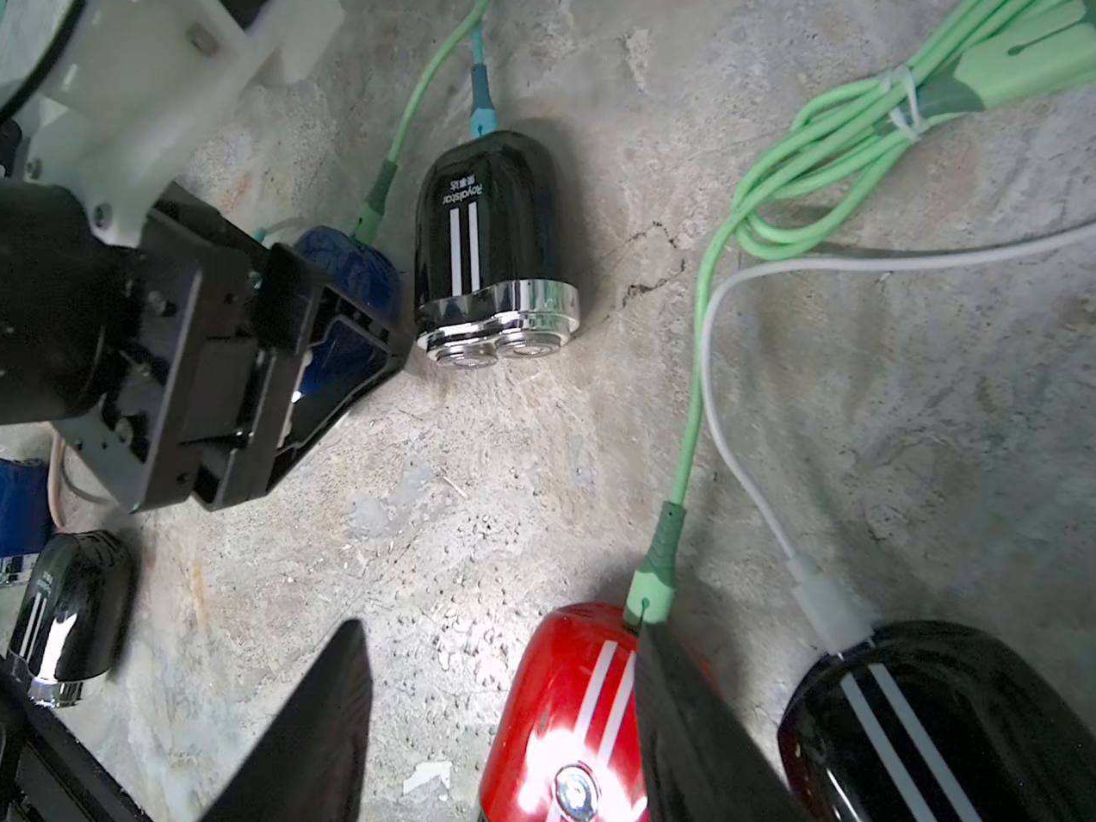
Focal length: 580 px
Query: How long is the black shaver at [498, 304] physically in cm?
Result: It comes to about 7.0 cm.
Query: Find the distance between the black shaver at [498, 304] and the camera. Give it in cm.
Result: It's about 17.8 cm away.
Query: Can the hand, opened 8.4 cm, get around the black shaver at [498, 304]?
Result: Yes
